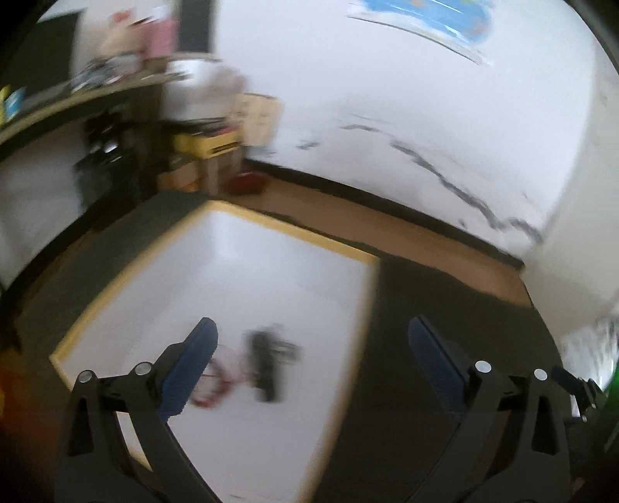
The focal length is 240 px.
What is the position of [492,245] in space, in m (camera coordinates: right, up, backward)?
(1.415, 0.039, -1.450)

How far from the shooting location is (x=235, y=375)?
243 mm

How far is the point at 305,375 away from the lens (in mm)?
262

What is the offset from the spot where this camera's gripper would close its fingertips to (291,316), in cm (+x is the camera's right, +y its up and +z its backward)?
(-2.6, -5.7, -19.4)

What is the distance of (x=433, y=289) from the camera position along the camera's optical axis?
428 mm

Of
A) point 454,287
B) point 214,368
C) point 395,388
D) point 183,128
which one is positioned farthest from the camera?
point 183,128

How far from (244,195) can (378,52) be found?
124.0 cm

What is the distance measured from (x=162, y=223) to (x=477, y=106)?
167.9 cm

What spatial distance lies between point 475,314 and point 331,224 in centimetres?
102.9

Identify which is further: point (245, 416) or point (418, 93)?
point (418, 93)

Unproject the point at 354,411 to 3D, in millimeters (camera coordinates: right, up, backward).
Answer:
(53, -193, -235)

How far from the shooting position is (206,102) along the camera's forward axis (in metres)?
1.033

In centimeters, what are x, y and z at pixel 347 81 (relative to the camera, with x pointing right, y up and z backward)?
(22.8, 102.9, -116.0)

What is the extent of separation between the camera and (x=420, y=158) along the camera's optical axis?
1317 millimetres

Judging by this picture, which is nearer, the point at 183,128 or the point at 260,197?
the point at 183,128

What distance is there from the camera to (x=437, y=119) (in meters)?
1.137

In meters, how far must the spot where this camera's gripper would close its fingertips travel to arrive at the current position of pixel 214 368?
0.191

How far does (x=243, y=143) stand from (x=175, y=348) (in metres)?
1.517

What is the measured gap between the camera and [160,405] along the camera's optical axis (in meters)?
0.052

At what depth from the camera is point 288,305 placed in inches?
13.30

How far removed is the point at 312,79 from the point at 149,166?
3.551 feet

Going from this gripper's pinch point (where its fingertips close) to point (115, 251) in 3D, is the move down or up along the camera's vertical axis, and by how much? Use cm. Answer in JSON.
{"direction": "up", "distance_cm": 3.4}

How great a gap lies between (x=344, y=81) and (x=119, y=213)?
4.632ft

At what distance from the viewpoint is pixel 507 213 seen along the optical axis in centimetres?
128.6

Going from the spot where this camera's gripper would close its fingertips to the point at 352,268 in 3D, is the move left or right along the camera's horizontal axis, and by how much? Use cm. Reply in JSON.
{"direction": "right", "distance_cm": 5.6}

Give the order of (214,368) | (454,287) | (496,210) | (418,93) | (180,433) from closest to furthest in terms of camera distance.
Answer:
1. (180,433)
2. (214,368)
3. (454,287)
4. (418,93)
5. (496,210)

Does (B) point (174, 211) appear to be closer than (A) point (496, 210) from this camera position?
Yes
